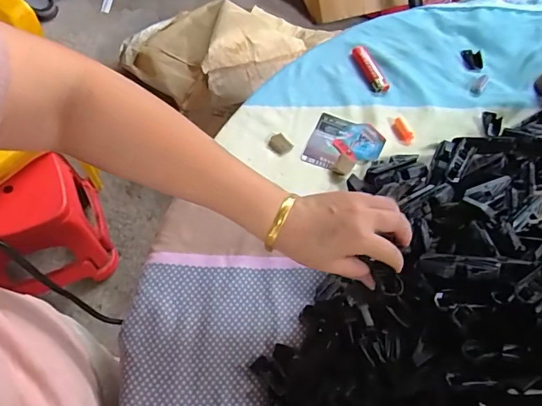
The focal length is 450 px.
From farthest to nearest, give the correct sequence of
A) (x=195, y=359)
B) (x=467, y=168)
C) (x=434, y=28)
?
(x=434, y=28)
(x=467, y=168)
(x=195, y=359)

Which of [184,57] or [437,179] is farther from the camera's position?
[184,57]

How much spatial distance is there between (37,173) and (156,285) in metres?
0.801

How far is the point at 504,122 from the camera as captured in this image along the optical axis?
620 mm

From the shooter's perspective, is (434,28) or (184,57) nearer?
(434,28)

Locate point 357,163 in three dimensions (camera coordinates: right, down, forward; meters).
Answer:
(0.106, -0.049, 0.555)

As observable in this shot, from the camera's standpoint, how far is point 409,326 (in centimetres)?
44.3

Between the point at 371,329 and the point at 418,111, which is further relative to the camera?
the point at 418,111

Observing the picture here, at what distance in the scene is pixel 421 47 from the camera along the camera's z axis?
0.707m

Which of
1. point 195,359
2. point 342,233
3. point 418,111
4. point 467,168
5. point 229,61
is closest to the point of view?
point 342,233

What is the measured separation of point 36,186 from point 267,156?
2.499ft

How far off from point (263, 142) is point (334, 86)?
141 mm

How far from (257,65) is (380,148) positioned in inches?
35.76

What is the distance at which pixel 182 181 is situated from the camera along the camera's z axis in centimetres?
36.8

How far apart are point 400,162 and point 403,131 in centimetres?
6.3

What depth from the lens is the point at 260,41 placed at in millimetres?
1406

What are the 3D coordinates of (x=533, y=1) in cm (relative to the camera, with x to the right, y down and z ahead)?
(44.5, -34.3, 77.1)

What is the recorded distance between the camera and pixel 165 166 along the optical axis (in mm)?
359

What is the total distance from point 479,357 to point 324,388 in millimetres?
140

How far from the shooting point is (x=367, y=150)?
1.863 ft

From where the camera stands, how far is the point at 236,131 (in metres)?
0.578

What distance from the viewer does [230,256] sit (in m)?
0.486

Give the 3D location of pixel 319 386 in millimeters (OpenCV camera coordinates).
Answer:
(45, 167, 414)
